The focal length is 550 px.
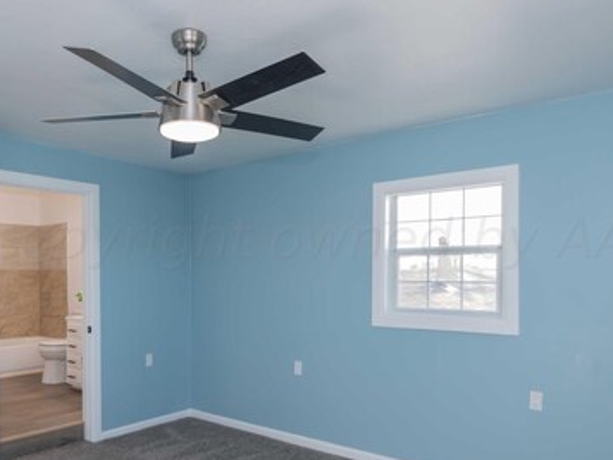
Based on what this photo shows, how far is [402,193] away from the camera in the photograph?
4265mm

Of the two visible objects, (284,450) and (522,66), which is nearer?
(522,66)

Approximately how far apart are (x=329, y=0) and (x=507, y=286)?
234 centimetres

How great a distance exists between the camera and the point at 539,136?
369 cm

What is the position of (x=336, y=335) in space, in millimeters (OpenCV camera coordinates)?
(222, 840, 4486)

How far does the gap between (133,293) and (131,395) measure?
0.91m

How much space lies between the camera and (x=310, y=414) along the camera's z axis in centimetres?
458

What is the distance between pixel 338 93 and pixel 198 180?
2.48m

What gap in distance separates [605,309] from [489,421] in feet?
3.25

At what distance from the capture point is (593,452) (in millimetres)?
3446

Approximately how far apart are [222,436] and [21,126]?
3009mm

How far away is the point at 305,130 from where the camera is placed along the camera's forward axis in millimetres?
2651

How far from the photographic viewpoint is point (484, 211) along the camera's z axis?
3.97 m

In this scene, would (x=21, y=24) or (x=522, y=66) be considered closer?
(x=21, y=24)

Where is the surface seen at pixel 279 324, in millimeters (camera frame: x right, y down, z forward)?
(-247, 827, 4825)

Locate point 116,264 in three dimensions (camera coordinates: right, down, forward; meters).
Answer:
(-1.70, 0.31, 4.75)

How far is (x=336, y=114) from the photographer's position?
371 centimetres

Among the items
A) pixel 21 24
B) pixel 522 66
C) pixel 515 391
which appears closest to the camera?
pixel 21 24

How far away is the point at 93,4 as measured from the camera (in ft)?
6.83

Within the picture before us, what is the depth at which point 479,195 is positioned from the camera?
3993 mm

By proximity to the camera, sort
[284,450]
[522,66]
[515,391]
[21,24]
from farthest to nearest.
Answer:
[284,450] → [515,391] → [522,66] → [21,24]

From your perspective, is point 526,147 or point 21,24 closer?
point 21,24

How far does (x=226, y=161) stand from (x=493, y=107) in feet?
7.38
